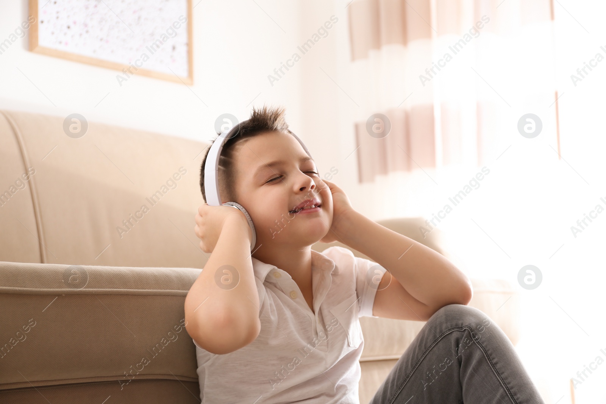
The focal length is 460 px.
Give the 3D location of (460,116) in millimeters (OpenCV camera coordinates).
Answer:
(656, -357, 1915)

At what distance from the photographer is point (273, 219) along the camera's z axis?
2.78ft

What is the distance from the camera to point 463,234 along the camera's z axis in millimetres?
1850

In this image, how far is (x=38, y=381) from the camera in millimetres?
677

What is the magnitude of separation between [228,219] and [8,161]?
89cm

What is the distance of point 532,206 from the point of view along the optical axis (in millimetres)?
1675

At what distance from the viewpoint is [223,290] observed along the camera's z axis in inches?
27.2

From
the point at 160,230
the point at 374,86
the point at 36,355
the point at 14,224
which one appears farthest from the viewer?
the point at 374,86

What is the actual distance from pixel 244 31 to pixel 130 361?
1848 mm

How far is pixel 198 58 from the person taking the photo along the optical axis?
2.08 m

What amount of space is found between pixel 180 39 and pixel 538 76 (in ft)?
4.77

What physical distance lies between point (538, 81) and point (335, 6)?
121 cm

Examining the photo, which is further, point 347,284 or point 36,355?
point 347,284

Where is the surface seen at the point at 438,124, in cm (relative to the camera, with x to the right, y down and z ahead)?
(59, -34, 201)

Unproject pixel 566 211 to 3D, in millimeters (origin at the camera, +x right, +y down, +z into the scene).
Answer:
(917, 34, 1599)

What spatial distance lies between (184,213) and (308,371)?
38.1 inches

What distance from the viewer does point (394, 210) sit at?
7.00 feet

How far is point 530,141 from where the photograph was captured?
1.68 m

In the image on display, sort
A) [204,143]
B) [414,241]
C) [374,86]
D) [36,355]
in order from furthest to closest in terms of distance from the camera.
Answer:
[374,86]
[204,143]
[414,241]
[36,355]

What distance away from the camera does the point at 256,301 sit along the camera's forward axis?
714 mm

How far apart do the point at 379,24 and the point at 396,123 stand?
0.51 metres

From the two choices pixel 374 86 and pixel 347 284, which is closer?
pixel 347 284
